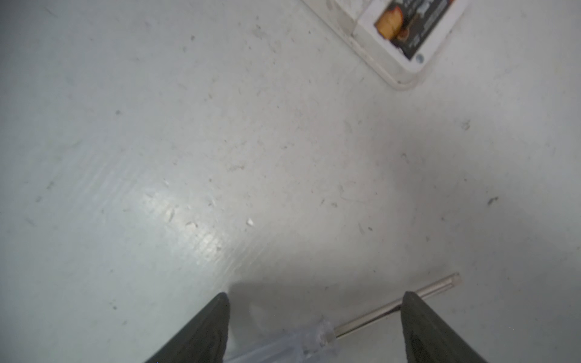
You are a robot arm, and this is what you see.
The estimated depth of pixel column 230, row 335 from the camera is 0.10 metres.
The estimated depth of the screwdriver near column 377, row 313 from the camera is 0.10 metres.
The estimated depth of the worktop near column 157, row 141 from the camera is 0.09 metres.
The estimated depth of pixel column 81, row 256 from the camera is 0.09 metres.
